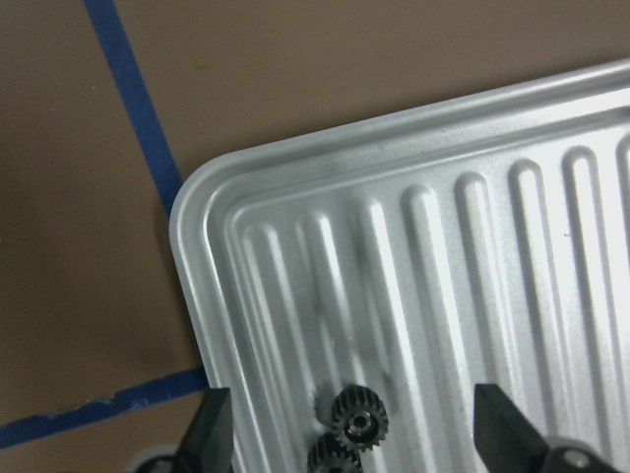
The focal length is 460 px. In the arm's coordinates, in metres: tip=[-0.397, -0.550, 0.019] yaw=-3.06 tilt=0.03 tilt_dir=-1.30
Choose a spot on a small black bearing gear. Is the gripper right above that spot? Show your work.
Small black bearing gear: at (359, 416)
Going straight down, the gripper lands at: (347, 379)
Offset right in the image ~ 0.004 m
Offset up in the image ~ -0.012 m
Image right, in the arm's axes = (cos(yaw), sin(yaw)) = (cos(-3.06), sin(-3.06)) = (-0.997, -0.082)
Image up, in the arm's axes = (-sin(yaw), cos(yaw)) = (0.082, -0.997)
Move = offset right * image right + offset up * image up = 0.004 * (-0.997, -0.082) + (-0.012) * (0.082, -0.997) = (-0.005, 0.012) m
New position = tip + move = (-0.397, -0.550) + (-0.005, 0.012) = (-0.402, -0.538) m
Distance to move = sqrt((-0.005)**2 + 0.012**2) = 0.013 m
Lined up (within 0.02 m)? 0.013 < 0.02, so yes
